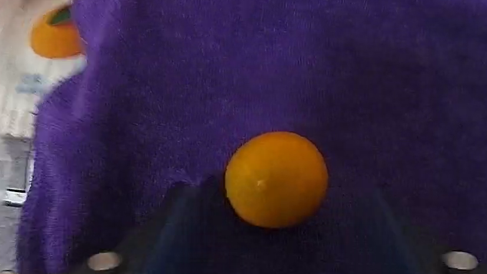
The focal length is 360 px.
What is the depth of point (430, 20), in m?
0.172
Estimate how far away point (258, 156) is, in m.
0.111
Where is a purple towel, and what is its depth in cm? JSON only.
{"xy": [450, 99], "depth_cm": 17.0}
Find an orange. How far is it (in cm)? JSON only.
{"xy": [276, 178], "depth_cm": 10.8}
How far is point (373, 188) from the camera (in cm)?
14.3
